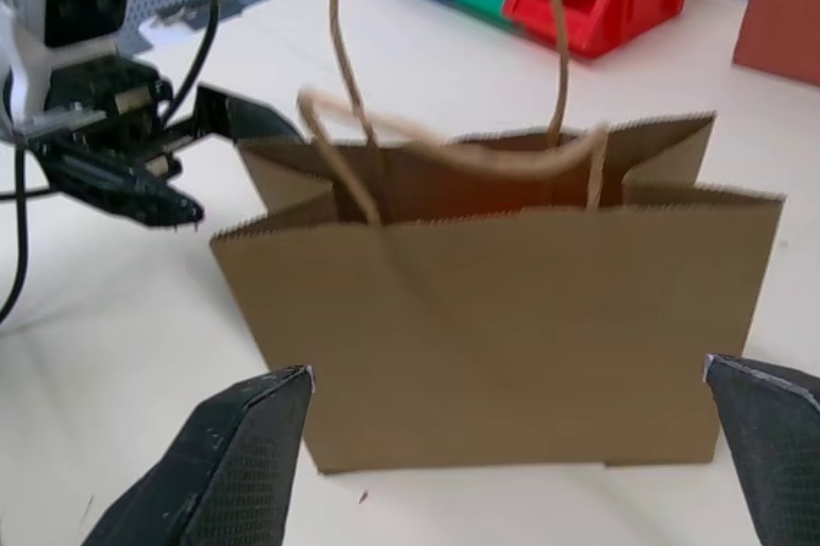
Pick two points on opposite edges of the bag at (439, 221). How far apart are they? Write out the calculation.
Actual size ≈ 18.1 cm
Opposite edges: (257, 221), (777, 221)
Size in the image = 777 - 257 = 520 px
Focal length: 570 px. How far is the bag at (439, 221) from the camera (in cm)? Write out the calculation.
Depth = focal length · actual size / size in the image = 570 · 18.1 / 520 = 19.8 cm
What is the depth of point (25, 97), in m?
0.261
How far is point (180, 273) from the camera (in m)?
0.403
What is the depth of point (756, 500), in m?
0.086
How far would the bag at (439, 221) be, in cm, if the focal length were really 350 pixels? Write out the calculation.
Depth = focal length · actual size / size in the image = 350 · 18.1 / 520 = 12.2 cm
